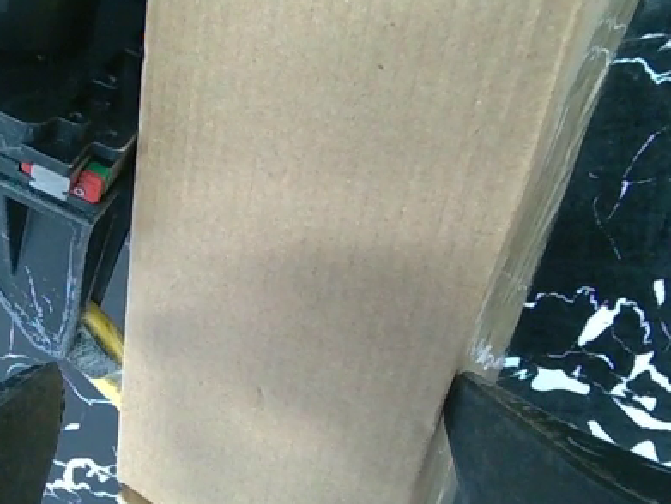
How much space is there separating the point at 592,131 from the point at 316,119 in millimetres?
72

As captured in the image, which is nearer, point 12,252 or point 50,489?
point 12,252

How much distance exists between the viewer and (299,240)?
0.477ft

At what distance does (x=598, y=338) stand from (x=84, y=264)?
0.450 ft

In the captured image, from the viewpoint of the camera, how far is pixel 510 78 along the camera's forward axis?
0.376 ft

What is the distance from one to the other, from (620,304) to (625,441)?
3.9 cm

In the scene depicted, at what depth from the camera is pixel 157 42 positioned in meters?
0.144

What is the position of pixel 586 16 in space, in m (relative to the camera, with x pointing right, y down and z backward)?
(0.039, -0.037, -0.111)

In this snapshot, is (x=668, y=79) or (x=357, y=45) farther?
(x=668, y=79)

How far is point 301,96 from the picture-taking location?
0.135 meters

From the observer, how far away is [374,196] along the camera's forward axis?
0.133 meters

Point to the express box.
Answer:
(342, 252)

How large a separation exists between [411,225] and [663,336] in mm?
84

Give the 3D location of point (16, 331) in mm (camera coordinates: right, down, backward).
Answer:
(-142, 35, -282)

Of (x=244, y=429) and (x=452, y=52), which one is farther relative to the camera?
(x=244, y=429)

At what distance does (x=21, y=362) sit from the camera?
287mm

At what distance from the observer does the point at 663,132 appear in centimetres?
16.2

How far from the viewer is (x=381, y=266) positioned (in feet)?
0.451
